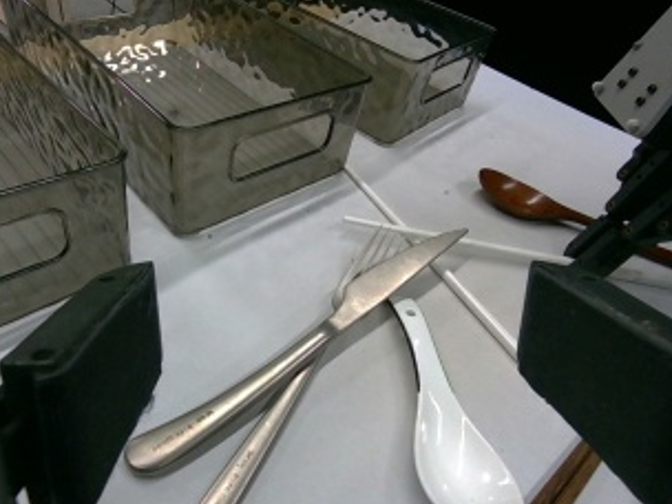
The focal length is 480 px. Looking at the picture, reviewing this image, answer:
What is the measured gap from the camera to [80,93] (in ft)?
1.009

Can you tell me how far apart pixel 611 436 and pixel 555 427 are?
0.197 metres

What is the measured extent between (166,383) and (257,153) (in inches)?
6.10

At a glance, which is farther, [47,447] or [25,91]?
[25,91]

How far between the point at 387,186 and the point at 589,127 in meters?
0.286

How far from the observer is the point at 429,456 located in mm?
211

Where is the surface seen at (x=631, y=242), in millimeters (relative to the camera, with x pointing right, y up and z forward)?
(185, 6, 314)

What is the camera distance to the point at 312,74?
0.361 m

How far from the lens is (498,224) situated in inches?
14.58

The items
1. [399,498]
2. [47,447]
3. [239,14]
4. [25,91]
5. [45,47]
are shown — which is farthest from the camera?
[239,14]

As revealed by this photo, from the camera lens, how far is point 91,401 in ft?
0.218

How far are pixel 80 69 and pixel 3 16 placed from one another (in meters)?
0.136

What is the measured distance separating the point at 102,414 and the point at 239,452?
0.484ft

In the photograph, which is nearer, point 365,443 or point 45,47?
point 365,443

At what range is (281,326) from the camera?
259 mm

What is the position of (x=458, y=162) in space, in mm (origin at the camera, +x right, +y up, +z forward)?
(105, 78, 424)

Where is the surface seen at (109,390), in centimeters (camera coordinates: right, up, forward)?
(-3.5, -2.1, 7.1)

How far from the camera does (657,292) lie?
0.353m

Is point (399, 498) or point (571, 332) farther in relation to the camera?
point (399, 498)

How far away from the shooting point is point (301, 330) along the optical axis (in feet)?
0.854

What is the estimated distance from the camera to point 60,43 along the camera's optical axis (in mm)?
297

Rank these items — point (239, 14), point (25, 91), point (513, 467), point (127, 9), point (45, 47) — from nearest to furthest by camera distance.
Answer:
point (513, 467) → point (25, 91) → point (45, 47) → point (239, 14) → point (127, 9)

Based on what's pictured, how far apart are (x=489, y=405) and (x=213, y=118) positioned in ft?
0.964
